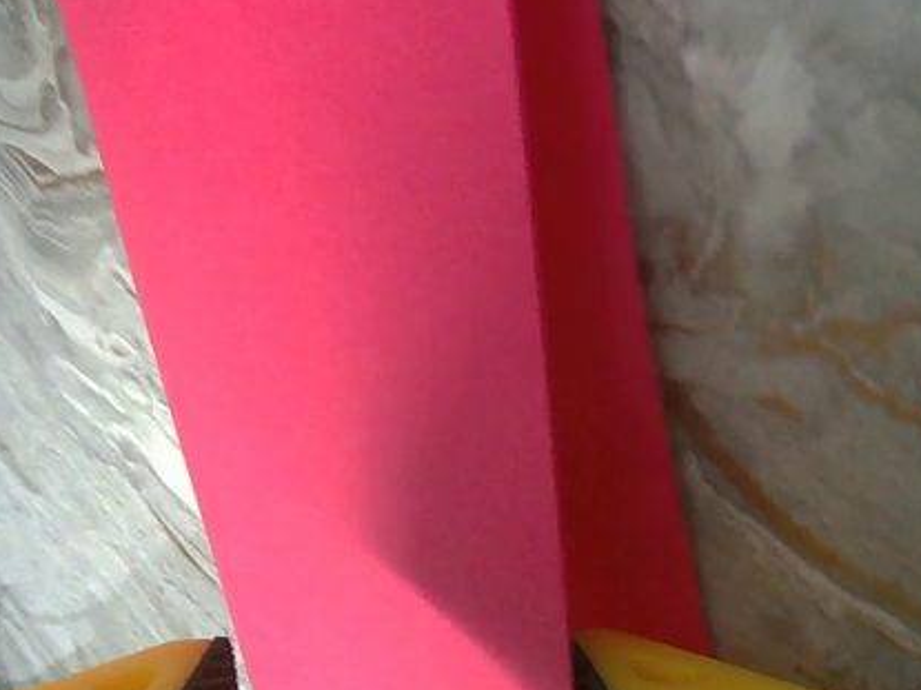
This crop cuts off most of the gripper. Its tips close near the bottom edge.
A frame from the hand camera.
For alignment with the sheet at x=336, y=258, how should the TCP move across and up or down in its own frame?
Left by 0.6 centimeters, up by 3.8 centimeters.
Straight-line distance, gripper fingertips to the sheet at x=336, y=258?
Roughly 4.7 centimeters.
